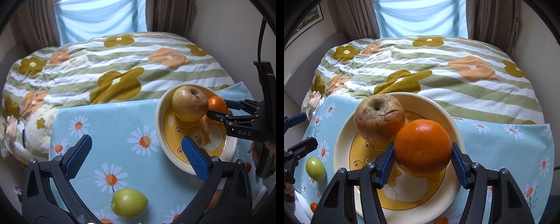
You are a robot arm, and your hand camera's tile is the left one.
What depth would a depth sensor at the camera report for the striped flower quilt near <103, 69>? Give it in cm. 60.3 cm.
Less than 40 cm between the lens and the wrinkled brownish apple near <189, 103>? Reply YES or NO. YES.
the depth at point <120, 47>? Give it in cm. 73.1 cm.
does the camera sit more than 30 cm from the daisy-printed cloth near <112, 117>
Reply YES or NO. NO.
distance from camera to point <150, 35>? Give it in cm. 85.3 cm.
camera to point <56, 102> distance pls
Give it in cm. 47.6 cm.
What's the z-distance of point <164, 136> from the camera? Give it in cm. 18.6 cm.
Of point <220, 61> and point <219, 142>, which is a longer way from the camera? Point <220, 61>.
